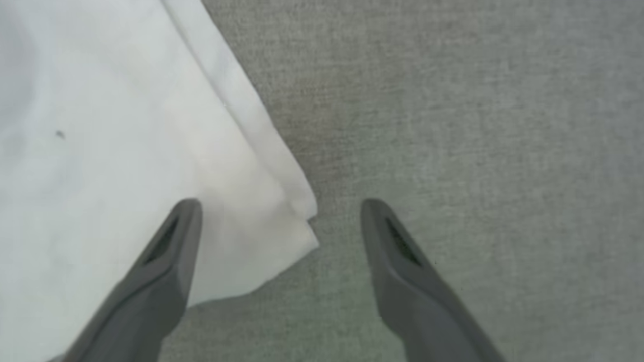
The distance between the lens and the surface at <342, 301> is 12.2 cm.
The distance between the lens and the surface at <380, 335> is 12.5 cm.
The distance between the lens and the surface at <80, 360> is 5.8 cm.
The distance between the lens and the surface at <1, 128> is 9.9 cm.
